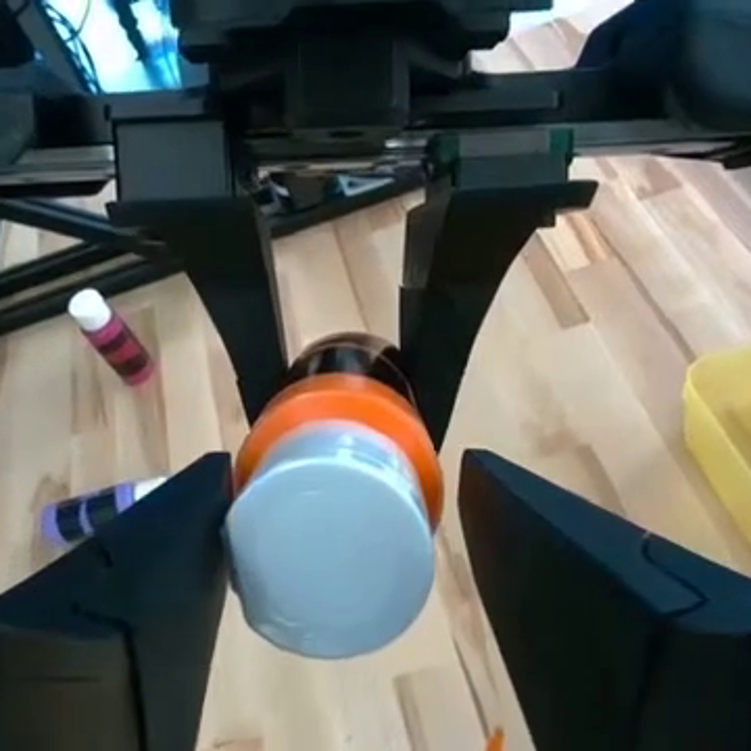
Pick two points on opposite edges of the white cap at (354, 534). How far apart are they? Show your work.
Physical size ≈ 2.4 cm
Edge pixels: (234, 567), (426, 515)
Apparent size = √((426 − 234)² + (567 − 515)²) = 199 px
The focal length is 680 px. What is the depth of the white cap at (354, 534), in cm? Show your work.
Distance from the camera = focal length × physical size ÷ apparent size = 680 × 2.4 ÷ 199 = 8.2 cm
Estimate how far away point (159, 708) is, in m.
0.07
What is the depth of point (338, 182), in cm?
65.4
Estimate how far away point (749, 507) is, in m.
0.39
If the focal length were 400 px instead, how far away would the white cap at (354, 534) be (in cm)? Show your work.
Distance from the camera = focal length × physical size ÷ apparent size = 400 × 2.4 ÷ 199 = 4.8 cm
